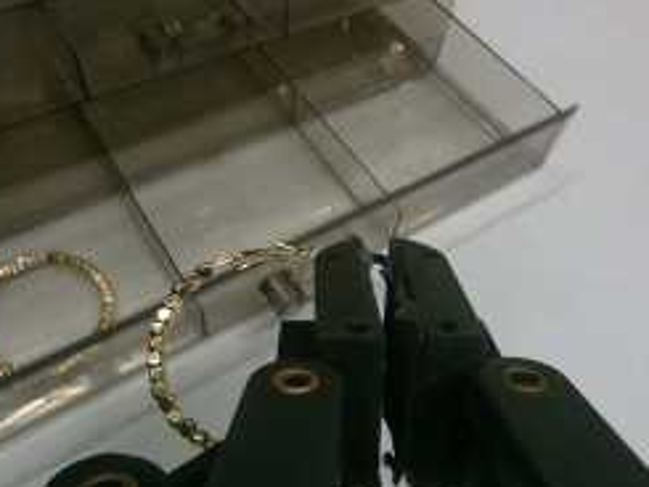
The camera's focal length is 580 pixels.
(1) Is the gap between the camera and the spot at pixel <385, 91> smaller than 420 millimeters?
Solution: yes
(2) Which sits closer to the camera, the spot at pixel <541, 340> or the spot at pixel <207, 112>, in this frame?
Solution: spot at pixel <541, 340>
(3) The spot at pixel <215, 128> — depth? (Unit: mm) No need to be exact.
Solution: 228
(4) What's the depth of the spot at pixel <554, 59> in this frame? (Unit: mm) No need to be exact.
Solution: 277
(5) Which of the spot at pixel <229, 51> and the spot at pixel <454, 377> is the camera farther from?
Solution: spot at pixel <229, 51>
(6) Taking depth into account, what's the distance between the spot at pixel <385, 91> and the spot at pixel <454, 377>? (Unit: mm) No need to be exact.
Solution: 192
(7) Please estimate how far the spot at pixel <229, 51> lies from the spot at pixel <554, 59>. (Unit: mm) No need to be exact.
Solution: 166
